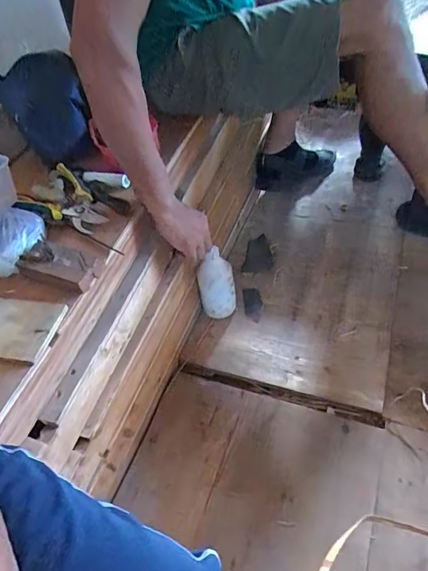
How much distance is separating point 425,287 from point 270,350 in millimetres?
382

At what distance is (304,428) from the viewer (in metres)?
0.711

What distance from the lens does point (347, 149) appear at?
4.180 feet

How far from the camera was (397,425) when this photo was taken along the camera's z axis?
70.0 centimetres

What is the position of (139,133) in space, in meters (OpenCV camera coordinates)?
(-0.113, -0.231, 0.631)

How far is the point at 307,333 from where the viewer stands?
0.843m

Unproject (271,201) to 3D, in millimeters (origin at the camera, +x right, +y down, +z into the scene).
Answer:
(159, -234, 1151)

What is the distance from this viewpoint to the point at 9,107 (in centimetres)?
87.0

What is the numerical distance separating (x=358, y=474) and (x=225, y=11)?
84.3 cm

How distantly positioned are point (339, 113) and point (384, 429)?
3.621 ft

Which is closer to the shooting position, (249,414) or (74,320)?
(74,320)

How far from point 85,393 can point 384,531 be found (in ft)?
1.551

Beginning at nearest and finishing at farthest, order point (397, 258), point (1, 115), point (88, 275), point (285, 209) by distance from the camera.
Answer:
point (88, 275)
point (1, 115)
point (397, 258)
point (285, 209)

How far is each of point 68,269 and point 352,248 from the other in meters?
0.717

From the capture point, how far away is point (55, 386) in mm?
576

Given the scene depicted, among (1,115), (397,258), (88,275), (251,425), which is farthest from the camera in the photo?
(397,258)

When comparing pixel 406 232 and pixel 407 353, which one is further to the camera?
pixel 406 232

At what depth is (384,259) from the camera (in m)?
0.997

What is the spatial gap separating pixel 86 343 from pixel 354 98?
1085 mm

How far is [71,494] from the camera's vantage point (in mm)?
330

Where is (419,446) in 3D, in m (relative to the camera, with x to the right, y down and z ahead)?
(0.333, 0.260, 0.672)

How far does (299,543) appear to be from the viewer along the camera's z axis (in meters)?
0.626

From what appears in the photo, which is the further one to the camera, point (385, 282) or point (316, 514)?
point (385, 282)
